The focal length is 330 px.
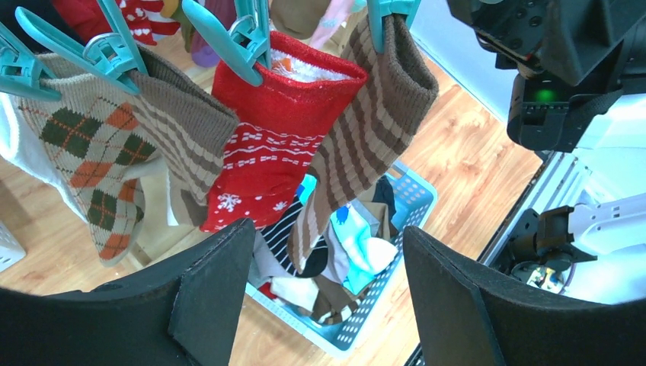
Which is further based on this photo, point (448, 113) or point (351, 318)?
point (448, 113)

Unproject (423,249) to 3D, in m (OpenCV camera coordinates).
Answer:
(0.033, 0.022, 0.113)

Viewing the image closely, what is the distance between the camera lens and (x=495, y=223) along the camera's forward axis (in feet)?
2.11

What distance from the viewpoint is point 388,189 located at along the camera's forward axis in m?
0.58

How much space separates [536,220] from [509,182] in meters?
0.09

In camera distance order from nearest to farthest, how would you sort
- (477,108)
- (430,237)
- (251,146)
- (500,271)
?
1. (430,237)
2. (251,146)
3. (500,271)
4. (477,108)

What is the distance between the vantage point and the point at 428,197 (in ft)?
1.77

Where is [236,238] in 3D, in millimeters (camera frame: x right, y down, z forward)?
(-34, 19, 122)

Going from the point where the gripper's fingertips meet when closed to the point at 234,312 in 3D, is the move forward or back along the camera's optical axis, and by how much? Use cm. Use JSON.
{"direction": "back", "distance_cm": 2.9}

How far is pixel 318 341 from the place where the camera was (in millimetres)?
415

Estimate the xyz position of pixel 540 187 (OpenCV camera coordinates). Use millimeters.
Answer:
(454, 3, 698)

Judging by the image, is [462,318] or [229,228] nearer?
[462,318]

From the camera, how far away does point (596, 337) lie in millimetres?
45

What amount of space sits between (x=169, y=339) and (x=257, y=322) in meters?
0.45

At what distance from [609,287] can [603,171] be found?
0.26 metres

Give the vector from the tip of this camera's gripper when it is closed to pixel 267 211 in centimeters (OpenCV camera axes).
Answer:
(-5.5, 0.4, 14.9)

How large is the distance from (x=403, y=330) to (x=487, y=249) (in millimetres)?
230

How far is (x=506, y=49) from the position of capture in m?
0.21

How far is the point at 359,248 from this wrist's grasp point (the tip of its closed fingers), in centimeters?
36.1

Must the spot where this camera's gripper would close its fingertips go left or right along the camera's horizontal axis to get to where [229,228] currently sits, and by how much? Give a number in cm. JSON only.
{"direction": "left", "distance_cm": 3.8}

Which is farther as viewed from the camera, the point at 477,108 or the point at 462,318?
the point at 477,108

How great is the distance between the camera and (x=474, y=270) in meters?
0.09

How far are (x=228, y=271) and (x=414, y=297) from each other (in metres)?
0.07

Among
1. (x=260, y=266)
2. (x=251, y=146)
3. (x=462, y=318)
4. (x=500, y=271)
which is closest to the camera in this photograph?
(x=462, y=318)

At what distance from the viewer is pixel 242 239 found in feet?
0.43

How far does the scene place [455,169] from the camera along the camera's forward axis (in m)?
0.67

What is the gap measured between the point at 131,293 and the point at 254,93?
128 millimetres
